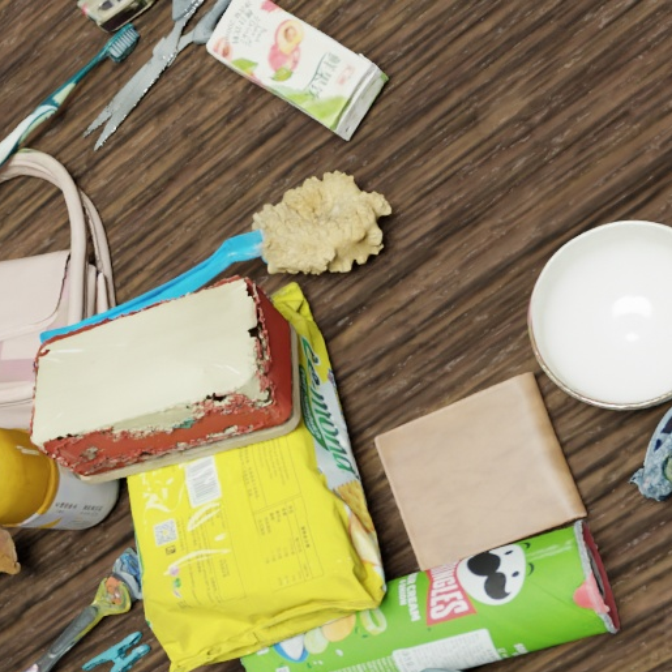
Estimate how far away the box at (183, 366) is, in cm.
75.9
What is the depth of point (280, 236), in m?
0.796
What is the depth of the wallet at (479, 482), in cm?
78.8
